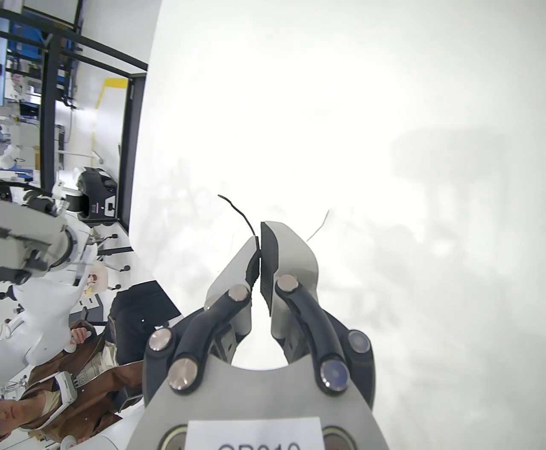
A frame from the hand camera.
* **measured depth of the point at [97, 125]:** 2.360 meters
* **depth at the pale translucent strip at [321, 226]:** 0.217 meters
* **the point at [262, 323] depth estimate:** 0.282 meters
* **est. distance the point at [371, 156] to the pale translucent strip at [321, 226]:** 0.083 meters
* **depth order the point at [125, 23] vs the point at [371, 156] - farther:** the point at [125, 23]
